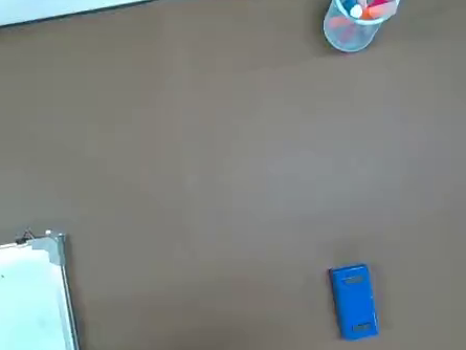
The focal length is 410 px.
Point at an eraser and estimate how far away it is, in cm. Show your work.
Pixel: (354, 301)
Endpoints: (347, 266), (360, 338)
Apparent span = sqrt((360 - 347)^2 + (338 - 266)^2) = 73 px
True span: about 11.2 cm
Depth = focal length * true span / apparent span = 410 * 11.2 / 73 = 62.9 cm
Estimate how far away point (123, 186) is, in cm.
62.5
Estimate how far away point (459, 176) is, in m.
0.632
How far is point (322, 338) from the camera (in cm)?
63.4
